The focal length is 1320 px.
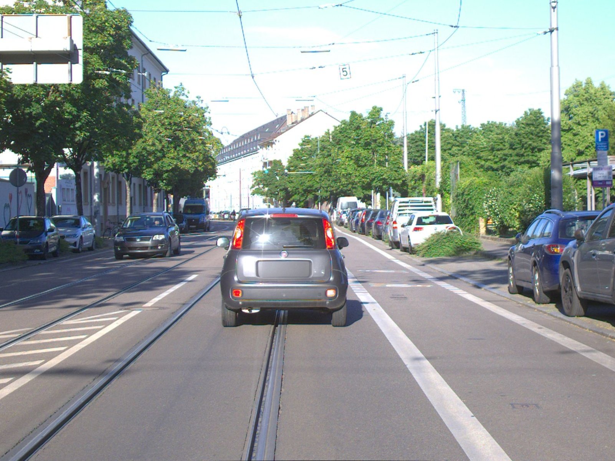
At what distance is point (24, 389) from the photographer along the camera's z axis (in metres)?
11.2

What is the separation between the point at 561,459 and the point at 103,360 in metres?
6.42

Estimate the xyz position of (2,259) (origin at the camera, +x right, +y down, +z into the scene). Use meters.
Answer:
(-8.93, 0.84, 38.68)

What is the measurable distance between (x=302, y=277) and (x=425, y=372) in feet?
13.5

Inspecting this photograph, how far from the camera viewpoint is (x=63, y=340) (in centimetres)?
1541

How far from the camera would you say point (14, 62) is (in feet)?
127

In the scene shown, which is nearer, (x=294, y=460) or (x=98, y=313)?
(x=294, y=460)

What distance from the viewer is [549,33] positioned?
3744 centimetres

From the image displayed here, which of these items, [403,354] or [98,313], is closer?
[403,354]

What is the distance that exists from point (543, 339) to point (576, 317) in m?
2.87

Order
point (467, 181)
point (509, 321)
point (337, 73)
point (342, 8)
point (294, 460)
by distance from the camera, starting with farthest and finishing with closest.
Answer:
1. point (467, 181)
2. point (337, 73)
3. point (342, 8)
4. point (509, 321)
5. point (294, 460)

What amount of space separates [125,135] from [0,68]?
2509 cm

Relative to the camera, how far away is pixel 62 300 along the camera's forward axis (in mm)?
22370

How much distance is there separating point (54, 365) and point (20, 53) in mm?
27344

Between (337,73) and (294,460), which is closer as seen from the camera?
(294,460)

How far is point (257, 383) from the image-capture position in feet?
37.9

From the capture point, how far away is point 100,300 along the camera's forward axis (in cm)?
2193

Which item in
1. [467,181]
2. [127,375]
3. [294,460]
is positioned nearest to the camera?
[294,460]

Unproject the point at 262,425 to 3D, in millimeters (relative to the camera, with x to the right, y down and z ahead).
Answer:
(-319, 1368, 9321)

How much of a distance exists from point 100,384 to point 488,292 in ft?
47.0

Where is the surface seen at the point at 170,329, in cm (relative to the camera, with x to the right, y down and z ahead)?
(-172, 125, 1664)

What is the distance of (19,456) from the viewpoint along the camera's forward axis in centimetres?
826

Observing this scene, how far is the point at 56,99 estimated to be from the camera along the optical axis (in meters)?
51.7
